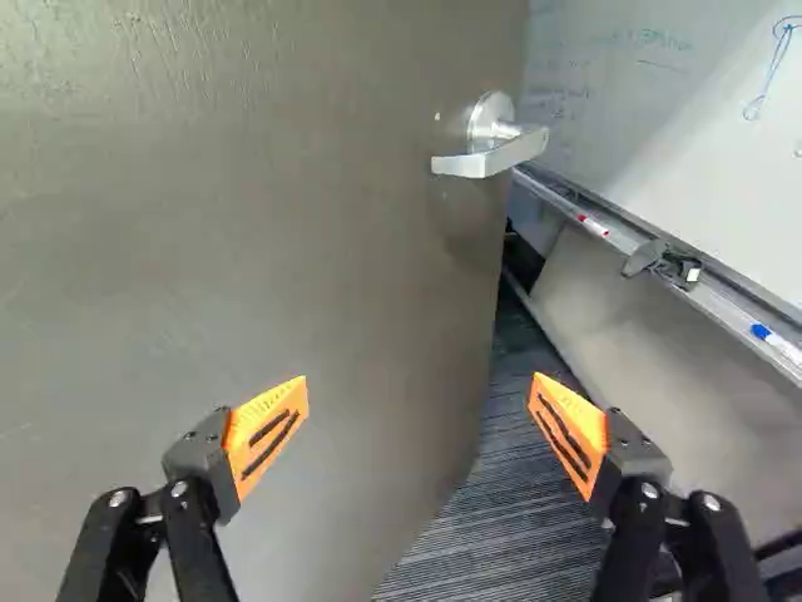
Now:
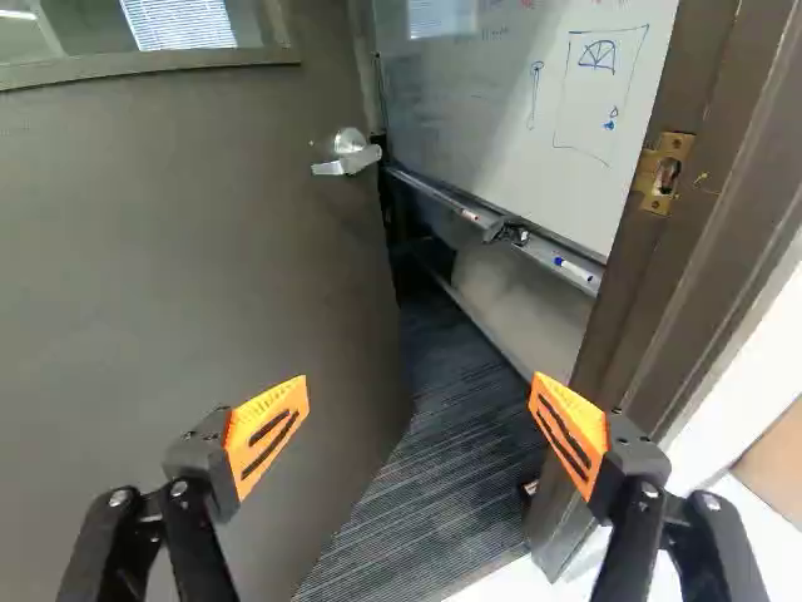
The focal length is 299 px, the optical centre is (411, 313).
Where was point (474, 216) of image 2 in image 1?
[603, 230]
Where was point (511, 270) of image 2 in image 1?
[632, 302]
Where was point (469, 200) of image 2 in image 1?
[593, 204]
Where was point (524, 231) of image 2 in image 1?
[694, 268]
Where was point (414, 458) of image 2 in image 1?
[472, 518]
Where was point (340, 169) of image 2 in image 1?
[480, 170]
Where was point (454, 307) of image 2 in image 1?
[533, 327]
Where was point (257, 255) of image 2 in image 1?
[327, 306]
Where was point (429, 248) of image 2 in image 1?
[508, 248]
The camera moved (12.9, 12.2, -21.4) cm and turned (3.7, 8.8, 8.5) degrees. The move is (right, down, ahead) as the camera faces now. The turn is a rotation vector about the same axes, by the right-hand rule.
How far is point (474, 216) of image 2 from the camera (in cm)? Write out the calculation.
In image 1: (603, 230)
Lens distortion: small
Corrected for the turn = (603, 230) rotated by (-3.7, -8.8, -8.5) degrees = (530, 234)
Parallax in x = 530 - 474 = 56 px
Pixels from centre = 530 - 411 = 119 px
Depth = (focal length × move right - pixels from centre × move ahead) / parallax = (299 × 12.9 - 119 × (-21.4)) / 56 = (3857.1 - (-2546.6)) / 56 = 6403.7 / 56 = 114.4 cm
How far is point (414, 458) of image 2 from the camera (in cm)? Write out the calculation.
In image 1: (472, 518)
Lens distortion: small
Corrected for the turn = (472, 518) rotated by (-3.7, -8.8, -8.5) degrees = (459, 533)
Parallax in y = 533 - 458 = 75 px
Pixels from centre = 533 - 313 = 220 px
Depth = (focal length × move down - pixels from centre × move ahead) / parallax = (299 × 12.2 - 220 × (-21.4)) / 75 = (3647.8 - (-4708)) / 75 = 8355.8 / 75 = 111.4 cm
